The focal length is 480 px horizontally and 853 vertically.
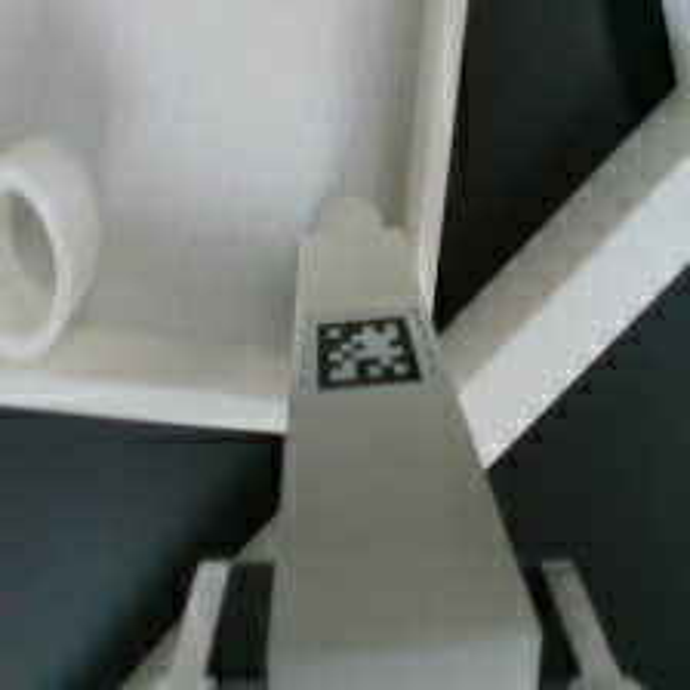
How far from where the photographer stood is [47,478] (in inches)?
7.44

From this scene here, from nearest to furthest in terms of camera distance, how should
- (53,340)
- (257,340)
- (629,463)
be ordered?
(53,340), (257,340), (629,463)

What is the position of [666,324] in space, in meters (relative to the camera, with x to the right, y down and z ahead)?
(0.132, -0.003, 0.203)

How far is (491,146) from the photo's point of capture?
181mm

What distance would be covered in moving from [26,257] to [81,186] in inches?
1.10

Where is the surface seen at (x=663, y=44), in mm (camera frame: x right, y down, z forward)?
(115, -61, 179)

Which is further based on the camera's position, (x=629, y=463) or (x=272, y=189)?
(x=629, y=463)

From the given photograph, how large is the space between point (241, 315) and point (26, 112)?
0.081 meters

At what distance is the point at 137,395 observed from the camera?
166 millimetres

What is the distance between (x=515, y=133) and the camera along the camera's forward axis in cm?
18.1

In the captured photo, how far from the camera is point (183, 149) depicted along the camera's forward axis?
172mm

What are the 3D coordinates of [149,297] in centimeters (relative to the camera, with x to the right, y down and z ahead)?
(-7.5, -0.9, 18.1)

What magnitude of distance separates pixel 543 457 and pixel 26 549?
0.698 ft

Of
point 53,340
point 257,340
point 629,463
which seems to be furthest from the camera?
point 629,463

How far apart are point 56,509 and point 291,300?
10.4 centimetres

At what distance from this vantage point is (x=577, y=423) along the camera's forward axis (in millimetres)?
207

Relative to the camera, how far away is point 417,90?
0.564ft

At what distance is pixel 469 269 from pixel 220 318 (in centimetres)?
9.7

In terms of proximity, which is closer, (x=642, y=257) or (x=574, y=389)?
(x=642, y=257)

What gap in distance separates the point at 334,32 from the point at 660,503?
0.185 meters

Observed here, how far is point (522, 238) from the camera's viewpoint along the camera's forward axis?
18.9cm

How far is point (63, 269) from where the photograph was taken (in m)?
0.155
